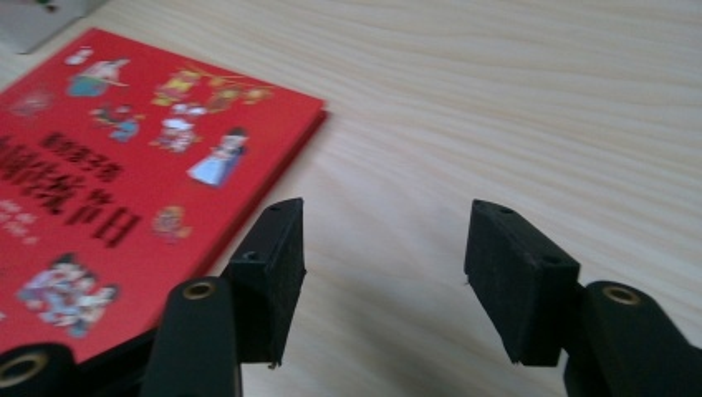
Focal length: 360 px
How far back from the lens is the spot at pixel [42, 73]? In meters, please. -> 0.203 m
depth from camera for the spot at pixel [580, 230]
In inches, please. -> 5.0 in
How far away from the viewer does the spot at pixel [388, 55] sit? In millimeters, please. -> 189 mm
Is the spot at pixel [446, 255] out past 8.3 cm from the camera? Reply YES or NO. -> YES
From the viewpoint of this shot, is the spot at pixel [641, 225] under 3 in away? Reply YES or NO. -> NO
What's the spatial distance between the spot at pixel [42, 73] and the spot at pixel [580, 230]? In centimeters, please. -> 28.0 cm
